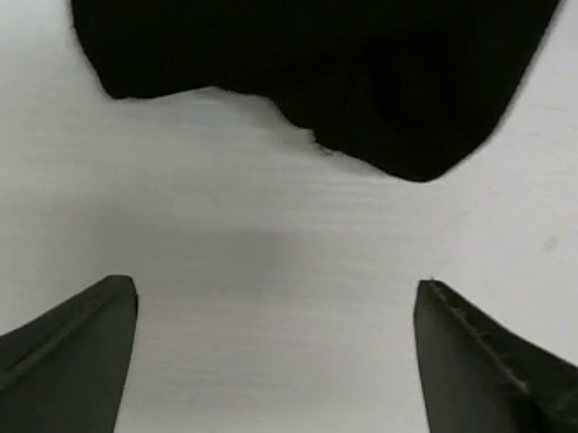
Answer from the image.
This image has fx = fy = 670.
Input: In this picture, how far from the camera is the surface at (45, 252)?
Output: Approximately 220 millimetres
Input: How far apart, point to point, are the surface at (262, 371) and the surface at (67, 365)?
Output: Approximately 145 millimetres
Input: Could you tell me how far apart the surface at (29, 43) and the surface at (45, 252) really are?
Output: Approximately 68 millimetres
